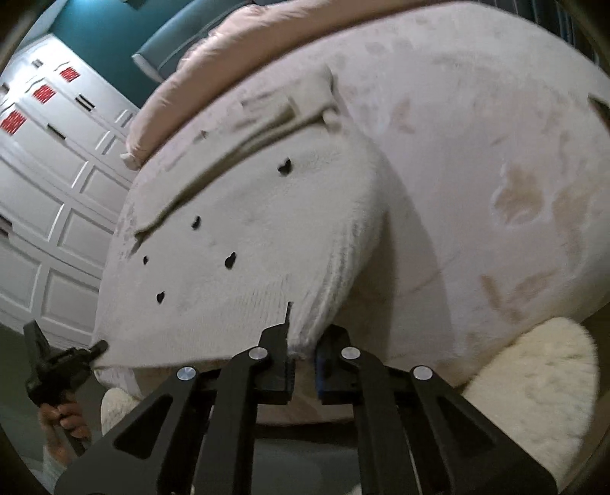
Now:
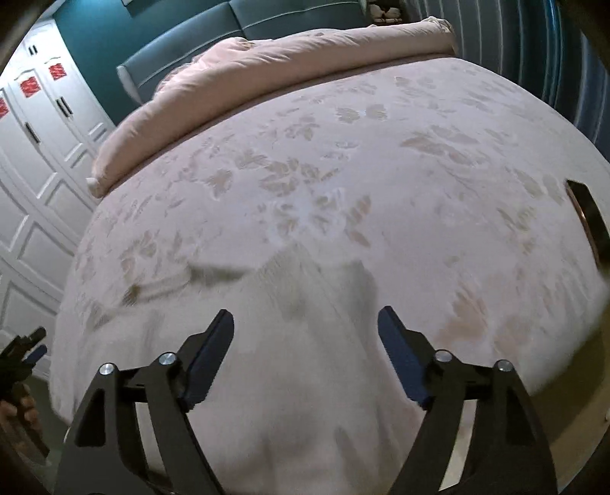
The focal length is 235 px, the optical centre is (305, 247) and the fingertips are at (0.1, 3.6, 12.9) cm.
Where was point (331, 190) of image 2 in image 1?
[372, 100]
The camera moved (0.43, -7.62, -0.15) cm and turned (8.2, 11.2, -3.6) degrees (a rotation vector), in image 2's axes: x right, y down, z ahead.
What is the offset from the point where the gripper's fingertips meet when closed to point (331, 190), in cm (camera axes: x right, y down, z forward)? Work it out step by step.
In image 1: (372, 100)
Lens distortion: too large to triangulate
Estimated depth: about 29.5 cm
Right of the camera: about 3.4 cm
Down from the camera: about -7.4 cm
Offset = (right, down, depth) - fingertips = (3.4, -7.4, 29.5) - (0.1, 3.6, 12.9) = (3.3, -11.0, 16.6) cm
Between the fingers? no
